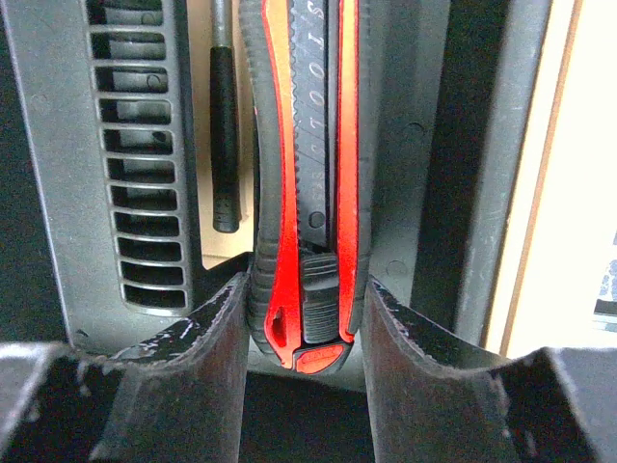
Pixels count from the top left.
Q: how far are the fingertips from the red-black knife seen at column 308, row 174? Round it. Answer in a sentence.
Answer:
The Euclidean distance from the gripper fingertips to the red-black knife seen at column 308, row 174 is 5cm.
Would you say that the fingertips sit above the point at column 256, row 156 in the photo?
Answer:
No.
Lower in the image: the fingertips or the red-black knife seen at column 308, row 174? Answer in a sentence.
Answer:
In the image, the fingertips appear lower than the red-black knife seen at column 308, row 174.
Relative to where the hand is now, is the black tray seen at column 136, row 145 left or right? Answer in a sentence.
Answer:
To line up with the black tray seen at column 136, row 145, the gripper must shift left.
